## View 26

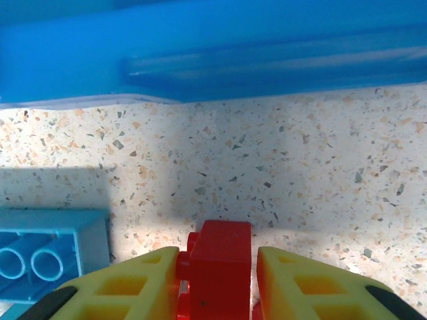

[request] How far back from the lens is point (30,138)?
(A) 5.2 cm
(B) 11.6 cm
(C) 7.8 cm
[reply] (B)
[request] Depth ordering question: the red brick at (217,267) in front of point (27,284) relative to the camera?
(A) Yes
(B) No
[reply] (A)
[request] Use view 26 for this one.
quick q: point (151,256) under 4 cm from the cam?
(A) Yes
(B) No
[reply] (B)
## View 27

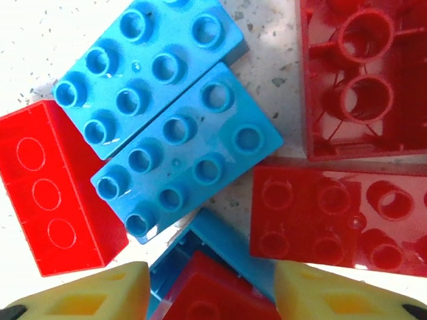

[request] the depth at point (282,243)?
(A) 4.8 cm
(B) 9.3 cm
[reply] (B)
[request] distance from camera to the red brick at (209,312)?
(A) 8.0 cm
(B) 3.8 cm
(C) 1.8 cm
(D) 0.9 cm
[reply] (A)
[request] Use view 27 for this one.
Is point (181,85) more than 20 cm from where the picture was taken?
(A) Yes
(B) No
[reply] (B)
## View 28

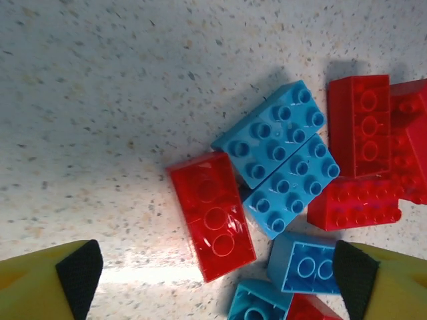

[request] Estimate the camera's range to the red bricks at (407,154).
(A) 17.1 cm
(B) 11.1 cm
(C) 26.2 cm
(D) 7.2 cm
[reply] (A)
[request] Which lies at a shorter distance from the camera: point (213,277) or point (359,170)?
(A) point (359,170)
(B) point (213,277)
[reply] (B)
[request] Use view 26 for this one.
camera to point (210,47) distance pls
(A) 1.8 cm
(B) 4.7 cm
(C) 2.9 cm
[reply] (B)
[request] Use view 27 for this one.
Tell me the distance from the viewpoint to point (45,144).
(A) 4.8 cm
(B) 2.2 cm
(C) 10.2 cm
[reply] (C)
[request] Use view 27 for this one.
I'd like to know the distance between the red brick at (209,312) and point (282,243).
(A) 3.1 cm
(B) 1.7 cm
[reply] (A)
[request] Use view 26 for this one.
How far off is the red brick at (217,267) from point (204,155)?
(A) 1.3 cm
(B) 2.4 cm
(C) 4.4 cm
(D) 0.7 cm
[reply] (C)
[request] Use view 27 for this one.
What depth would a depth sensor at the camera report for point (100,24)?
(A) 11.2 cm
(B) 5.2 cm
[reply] (A)
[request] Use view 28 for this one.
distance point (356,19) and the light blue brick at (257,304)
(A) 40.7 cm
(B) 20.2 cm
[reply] (B)
